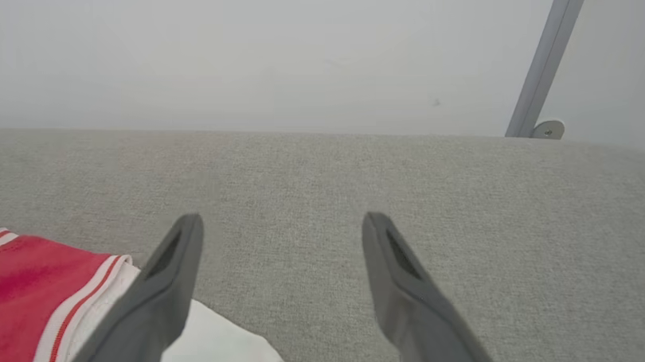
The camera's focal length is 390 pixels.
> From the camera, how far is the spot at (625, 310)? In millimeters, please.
257 mm
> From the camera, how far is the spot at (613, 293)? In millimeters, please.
265 mm
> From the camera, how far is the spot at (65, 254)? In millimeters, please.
243 mm
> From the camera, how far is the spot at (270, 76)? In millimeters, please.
515 mm
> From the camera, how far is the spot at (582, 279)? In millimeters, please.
272 mm
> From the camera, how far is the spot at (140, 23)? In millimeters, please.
464 mm
